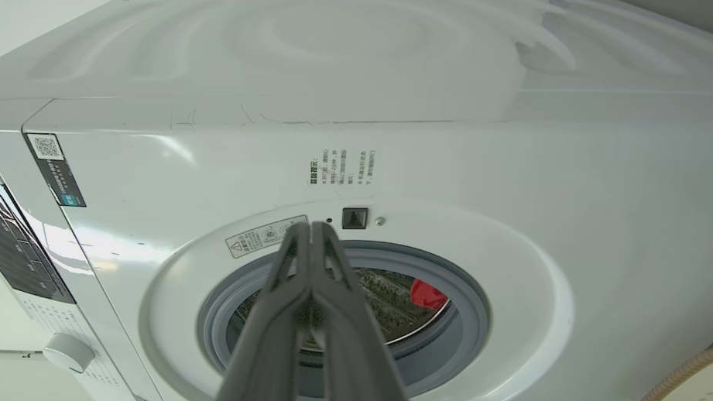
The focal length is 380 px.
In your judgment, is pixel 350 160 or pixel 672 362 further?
pixel 672 362

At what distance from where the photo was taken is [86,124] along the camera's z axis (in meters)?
0.244

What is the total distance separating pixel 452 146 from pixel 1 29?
0.937 meters

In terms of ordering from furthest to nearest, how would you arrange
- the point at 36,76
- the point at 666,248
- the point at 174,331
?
the point at 174,331 > the point at 666,248 > the point at 36,76

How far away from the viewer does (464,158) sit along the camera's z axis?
0.943 ft

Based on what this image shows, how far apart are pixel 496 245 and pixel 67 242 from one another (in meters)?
0.389

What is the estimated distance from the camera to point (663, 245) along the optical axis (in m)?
0.371

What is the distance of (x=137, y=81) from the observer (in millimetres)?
300

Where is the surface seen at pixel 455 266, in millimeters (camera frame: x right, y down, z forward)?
(96, 66, 391)

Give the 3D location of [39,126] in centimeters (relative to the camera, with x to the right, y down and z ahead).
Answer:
(-22.2, -5.3, 24.0)

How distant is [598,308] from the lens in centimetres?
42.0

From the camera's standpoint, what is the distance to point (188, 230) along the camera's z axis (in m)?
0.304

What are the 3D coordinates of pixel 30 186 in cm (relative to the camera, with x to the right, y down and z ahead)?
(-25.5, -1.1, 26.6)

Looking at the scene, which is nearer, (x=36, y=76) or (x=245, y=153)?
(x=245, y=153)

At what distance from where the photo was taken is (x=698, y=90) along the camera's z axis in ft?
1.147

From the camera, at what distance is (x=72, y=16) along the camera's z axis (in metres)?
0.689

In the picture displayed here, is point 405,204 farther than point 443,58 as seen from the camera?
No

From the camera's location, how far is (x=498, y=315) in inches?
17.68

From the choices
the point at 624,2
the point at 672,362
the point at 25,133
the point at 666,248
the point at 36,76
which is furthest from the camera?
the point at 624,2

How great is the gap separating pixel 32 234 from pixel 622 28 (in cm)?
71.8

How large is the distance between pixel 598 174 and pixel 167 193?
32.9 cm

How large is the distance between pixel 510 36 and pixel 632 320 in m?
0.346

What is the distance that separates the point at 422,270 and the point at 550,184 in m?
0.136
